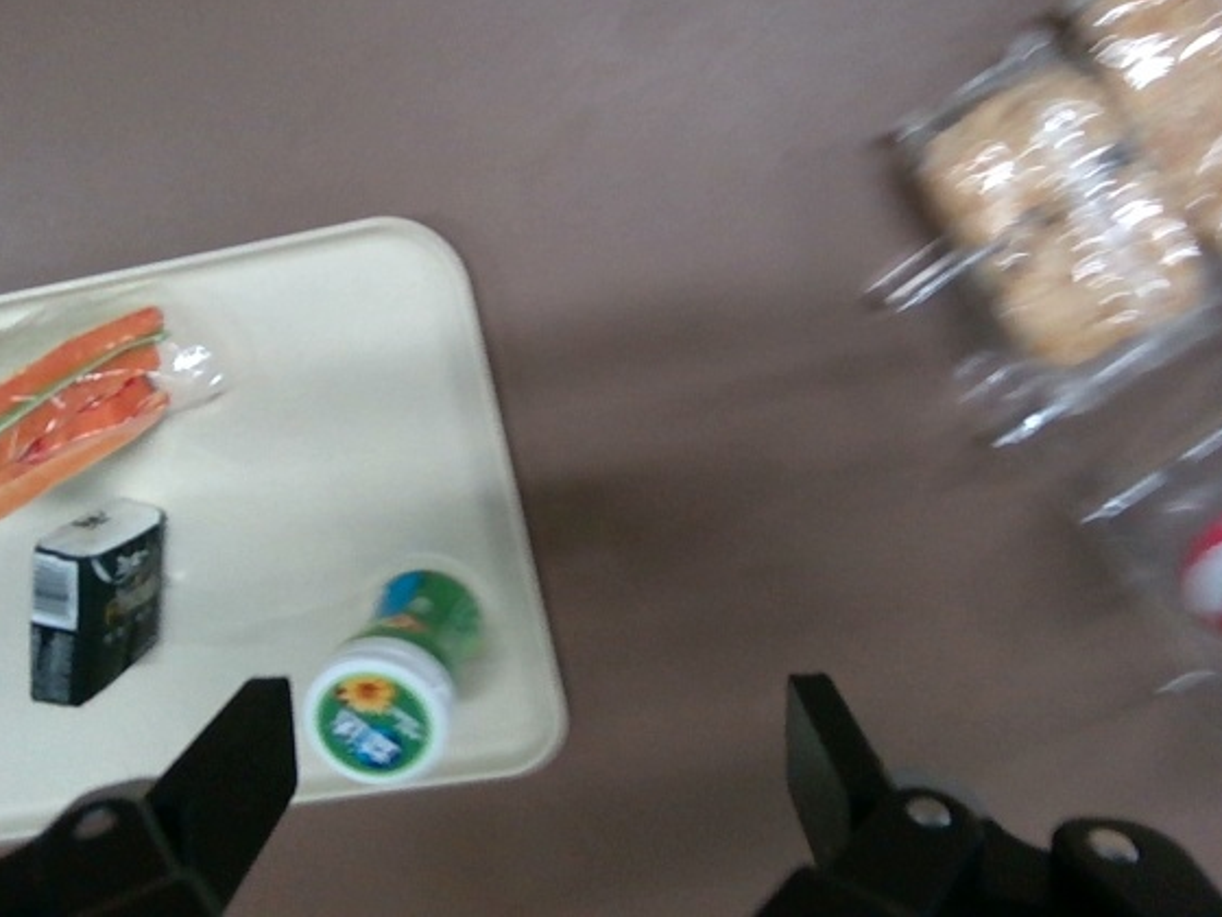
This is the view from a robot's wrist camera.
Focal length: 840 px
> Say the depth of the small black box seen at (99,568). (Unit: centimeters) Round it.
35 centimeters.
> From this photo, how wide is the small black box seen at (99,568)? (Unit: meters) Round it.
It measures about 0.06 meters.
